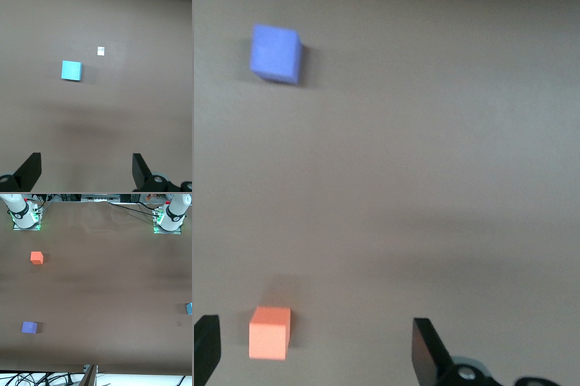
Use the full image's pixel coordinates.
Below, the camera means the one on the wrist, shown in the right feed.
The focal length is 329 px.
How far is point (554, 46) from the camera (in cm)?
51.8
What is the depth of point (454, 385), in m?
0.100
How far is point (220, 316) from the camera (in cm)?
59.3
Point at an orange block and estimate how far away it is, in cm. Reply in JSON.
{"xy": [269, 333], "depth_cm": 54.1}
